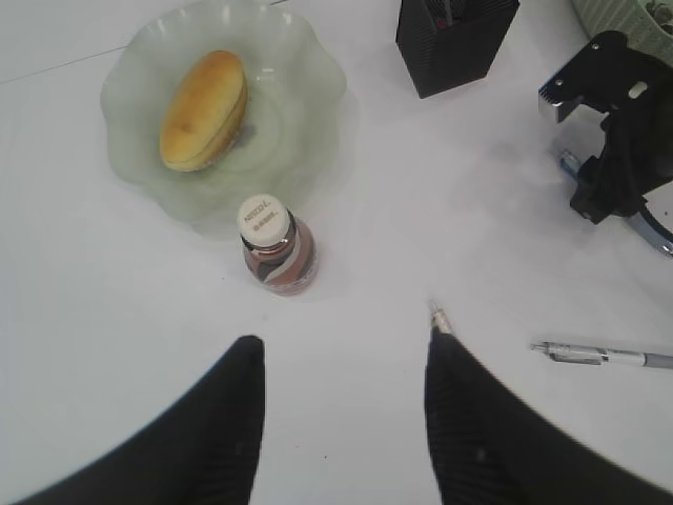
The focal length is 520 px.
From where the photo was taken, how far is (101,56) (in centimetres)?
53.6

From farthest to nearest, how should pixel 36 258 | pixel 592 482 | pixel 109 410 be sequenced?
pixel 36 258 → pixel 109 410 → pixel 592 482

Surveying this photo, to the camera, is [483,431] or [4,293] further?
[4,293]

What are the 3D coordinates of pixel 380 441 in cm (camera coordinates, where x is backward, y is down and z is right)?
(-44.3, 17.6, 3.7)

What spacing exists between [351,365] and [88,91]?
37.7 cm

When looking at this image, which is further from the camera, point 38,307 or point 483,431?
point 38,307

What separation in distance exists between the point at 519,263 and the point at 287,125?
0.846ft

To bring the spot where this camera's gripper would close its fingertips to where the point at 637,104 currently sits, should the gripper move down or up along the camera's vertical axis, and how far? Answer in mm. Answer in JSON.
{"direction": "up", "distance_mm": 117}

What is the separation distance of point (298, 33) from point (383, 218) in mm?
190

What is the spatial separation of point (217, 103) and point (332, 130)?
10.4 centimetres

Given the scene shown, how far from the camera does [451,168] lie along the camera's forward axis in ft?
1.65

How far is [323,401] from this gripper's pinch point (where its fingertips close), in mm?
350

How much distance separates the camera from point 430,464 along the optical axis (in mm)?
438

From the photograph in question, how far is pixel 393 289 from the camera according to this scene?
18.67 inches

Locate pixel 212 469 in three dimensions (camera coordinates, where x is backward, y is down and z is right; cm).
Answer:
(-7.6, 3.4, -1.8)

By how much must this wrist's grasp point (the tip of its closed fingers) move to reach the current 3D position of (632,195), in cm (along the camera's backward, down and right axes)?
(-25.7, -6.1, 21.1)

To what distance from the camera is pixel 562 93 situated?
0.36 metres

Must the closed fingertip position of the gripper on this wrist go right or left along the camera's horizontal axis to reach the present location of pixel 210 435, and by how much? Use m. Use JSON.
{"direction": "left", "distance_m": 0.021}

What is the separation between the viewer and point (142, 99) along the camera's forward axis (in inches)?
19.05

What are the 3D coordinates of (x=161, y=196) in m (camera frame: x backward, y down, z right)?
(-0.451, -0.034, -0.153)

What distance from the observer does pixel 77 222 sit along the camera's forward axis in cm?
49.4

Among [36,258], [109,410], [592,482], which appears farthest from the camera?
[36,258]

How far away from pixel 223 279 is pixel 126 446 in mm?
410

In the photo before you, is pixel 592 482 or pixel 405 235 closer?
pixel 592 482

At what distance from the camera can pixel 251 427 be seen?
0.10 meters

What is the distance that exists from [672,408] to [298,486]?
326 mm

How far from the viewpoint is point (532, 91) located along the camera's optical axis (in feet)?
1.71
